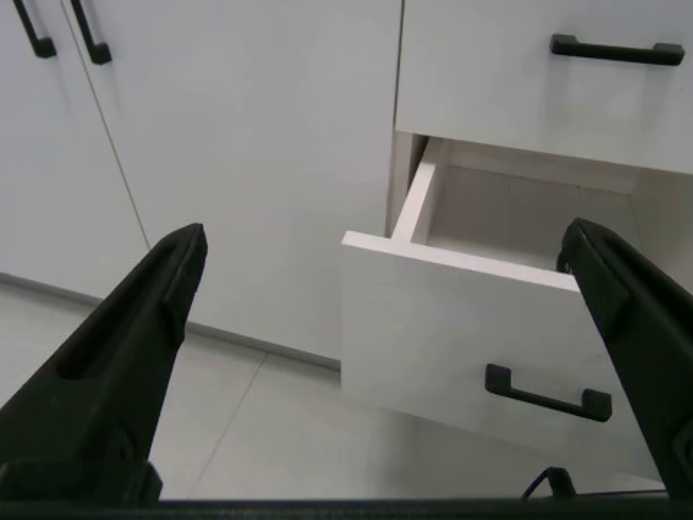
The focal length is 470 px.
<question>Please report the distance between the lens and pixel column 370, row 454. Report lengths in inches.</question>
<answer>I'd estimate 30.7 inches.</answer>
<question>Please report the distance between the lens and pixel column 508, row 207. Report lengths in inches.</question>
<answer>I'd estimate 26.5 inches.</answer>
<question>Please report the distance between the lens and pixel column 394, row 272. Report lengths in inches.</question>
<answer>I'd estimate 14.3 inches.</answer>
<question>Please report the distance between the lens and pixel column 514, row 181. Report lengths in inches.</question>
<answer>I'd estimate 28.0 inches.</answer>
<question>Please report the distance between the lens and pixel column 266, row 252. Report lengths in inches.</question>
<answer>I'd estimate 26.6 inches.</answer>
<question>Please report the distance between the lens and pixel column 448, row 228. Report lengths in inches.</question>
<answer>I'd estimate 25.6 inches.</answer>
